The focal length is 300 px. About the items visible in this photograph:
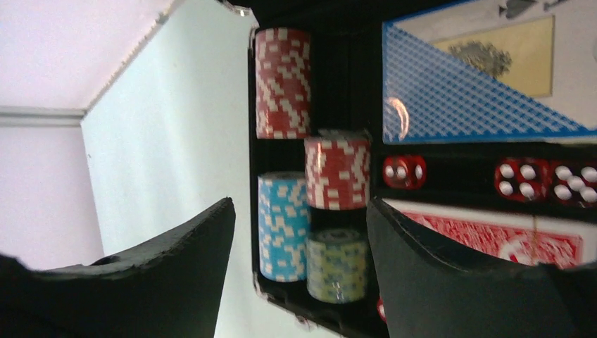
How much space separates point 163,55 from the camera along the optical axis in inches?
14.49

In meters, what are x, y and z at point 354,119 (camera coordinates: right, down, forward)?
(0.035, -0.033, 0.197)

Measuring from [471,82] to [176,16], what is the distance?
1.078 feet

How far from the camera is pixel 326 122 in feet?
0.677

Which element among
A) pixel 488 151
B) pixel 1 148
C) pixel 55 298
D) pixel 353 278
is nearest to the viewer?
pixel 55 298

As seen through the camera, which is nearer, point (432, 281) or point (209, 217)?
point (432, 281)

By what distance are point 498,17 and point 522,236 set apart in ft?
0.312

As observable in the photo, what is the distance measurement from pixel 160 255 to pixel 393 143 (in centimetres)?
12.7

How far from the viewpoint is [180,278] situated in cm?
8.4

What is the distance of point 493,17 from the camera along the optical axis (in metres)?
0.130

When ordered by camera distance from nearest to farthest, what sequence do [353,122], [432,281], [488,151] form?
[432,281] < [488,151] < [353,122]

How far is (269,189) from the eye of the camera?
20.0 centimetres

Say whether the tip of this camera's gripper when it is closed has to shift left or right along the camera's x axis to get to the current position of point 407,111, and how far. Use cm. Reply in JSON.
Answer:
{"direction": "right", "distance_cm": 5.6}

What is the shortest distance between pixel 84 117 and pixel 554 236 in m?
0.710

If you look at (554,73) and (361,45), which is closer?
(554,73)

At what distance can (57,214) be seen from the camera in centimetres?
57.0

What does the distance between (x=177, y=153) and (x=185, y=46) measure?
0.124 m

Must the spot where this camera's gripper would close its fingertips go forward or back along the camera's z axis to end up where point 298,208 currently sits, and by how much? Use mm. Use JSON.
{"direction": "forward", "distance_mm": 49}

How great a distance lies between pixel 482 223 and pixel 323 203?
79 millimetres

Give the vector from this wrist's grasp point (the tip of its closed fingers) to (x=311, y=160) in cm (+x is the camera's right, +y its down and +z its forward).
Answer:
(0.7, -2.3, 2.6)

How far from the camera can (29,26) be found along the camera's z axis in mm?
331

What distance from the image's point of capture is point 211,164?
12.80 inches

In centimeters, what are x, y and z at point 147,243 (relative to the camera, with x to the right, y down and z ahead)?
(-4.7, 2.3, 9.2)

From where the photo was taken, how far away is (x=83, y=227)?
23.48 inches

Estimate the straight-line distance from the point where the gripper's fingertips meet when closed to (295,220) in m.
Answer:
0.052

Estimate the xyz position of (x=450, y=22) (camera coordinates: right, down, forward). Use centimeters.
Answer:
(7.0, -6.9, 14.0)

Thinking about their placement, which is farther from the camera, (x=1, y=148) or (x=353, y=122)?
(x=1, y=148)
